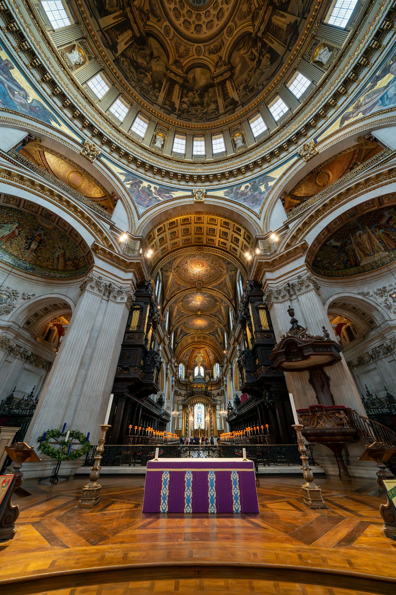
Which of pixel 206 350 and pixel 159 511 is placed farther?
pixel 206 350

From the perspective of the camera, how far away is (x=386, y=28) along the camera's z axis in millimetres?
10945

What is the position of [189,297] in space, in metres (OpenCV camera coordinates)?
(-1.11, 0.03, 28.81)

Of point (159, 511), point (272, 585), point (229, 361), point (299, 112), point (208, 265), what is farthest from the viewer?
point (229, 361)

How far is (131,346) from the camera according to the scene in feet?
40.4

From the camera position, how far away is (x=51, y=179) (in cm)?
1130

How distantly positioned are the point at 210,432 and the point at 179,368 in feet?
37.2

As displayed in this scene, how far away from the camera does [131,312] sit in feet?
44.2

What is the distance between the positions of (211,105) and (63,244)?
69.3 feet

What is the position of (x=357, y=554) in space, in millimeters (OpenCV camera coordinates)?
(1629, 2621, 2262)

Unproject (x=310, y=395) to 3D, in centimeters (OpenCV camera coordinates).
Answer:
(453, 394, 891)

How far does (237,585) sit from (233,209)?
1696 centimetres

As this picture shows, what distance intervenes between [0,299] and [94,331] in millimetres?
5461

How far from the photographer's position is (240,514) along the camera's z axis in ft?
11.8

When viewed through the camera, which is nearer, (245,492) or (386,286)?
(245,492)

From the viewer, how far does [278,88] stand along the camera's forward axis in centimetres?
1795

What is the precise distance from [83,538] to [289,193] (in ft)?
59.8

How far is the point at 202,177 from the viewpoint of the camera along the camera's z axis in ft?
58.8

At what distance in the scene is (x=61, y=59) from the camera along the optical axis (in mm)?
13586

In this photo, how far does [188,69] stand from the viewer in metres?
22.0

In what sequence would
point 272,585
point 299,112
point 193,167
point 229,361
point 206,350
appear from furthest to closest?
point 206,350
point 229,361
point 193,167
point 299,112
point 272,585

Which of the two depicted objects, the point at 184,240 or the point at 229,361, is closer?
the point at 184,240

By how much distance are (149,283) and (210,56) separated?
24298mm
